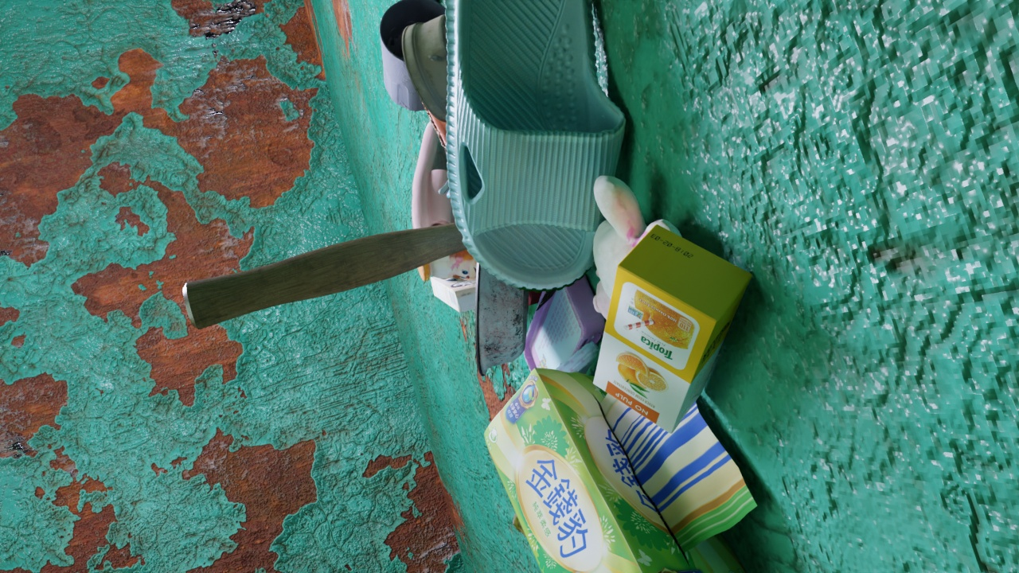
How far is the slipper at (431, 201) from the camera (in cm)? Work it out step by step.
Edge pixels: (422, 135), (429, 276)
Actual size across the view ≈ 17.0 cm
Apparent size = √((429 − 422)² + (276 − 135)²) = 141 px
Focal length ≈ 730 px
Distance = focal length × actual size / apparent size = 730 × 17.0 / 141 = 88.0 cm
